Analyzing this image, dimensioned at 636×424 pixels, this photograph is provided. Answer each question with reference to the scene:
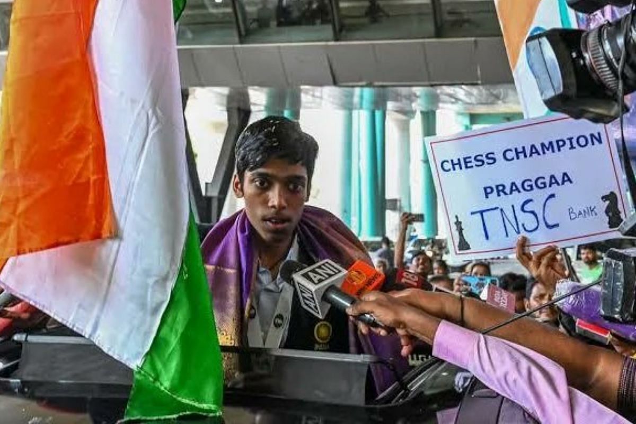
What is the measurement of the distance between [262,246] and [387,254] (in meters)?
7.76

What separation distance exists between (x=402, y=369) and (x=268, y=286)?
424 millimetres

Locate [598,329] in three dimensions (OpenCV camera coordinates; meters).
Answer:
(0.66, 0.28, 1.96)

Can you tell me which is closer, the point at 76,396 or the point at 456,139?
the point at 76,396

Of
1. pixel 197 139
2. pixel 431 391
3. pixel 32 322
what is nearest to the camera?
pixel 431 391

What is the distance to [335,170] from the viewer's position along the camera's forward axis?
1788 cm

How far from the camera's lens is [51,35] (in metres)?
2.02

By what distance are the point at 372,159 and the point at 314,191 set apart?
438 centimetres

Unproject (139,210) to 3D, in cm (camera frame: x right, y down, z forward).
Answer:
(-41, 0, 193)

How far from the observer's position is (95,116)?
6.52 ft

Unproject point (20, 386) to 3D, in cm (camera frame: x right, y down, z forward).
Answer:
(-71, 42, 199)

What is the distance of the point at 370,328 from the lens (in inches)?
68.4

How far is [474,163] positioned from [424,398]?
1.04 meters

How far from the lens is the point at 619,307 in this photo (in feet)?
4.38

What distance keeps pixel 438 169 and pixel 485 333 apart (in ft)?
3.44

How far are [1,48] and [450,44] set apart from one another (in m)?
4.73

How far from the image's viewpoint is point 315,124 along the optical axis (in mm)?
16250

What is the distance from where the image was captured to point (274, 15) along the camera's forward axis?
350 inches

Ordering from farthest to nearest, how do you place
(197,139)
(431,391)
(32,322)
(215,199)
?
1. (197,139)
2. (215,199)
3. (32,322)
4. (431,391)

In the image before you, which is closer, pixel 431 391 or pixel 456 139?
pixel 431 391

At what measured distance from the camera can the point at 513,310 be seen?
256 centimetres

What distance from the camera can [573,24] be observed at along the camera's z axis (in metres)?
2.54

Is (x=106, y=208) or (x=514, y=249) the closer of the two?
(x=106, y=208)
